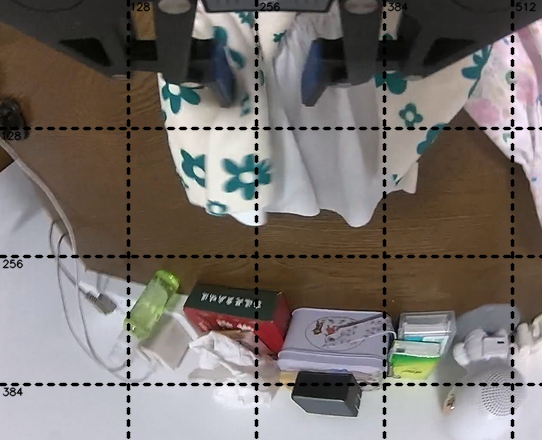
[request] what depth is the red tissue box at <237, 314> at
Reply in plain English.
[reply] From the viewpoint of this photo, the red tissue box at <237, 314> is 303 mm away.
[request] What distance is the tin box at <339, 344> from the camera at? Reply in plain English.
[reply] The z-distance from the camera to the tin box at <339, 344> is 275 mm.
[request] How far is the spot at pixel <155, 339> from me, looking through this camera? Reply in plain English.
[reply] Measured from the camera, the spot at pixel <155, 339> is 332 mm away.
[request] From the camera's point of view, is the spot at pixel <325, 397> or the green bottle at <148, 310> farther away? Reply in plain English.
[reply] Of the green bottle at <148, 310> and the spot at pixel <325, 397>, the one sitting further away is the green bottle at <148, 310>.
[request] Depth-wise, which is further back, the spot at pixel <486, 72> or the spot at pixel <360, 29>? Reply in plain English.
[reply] From the camera's viewpoint, the farther of the spot at pixel <486, 72> and the spot at pixel <360, 29> is the spot at pixel <486, 72>.
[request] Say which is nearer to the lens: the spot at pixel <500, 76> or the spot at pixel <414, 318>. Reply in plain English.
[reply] Of the spot at pixel <500, 76> and the spot at pixel <414, 318>, the lower depth value goes to the spot at pixel <500, 76>.
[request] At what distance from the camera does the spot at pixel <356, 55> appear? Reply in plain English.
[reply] The spot at pixel <356, 55> sits 74 mm from the camera.
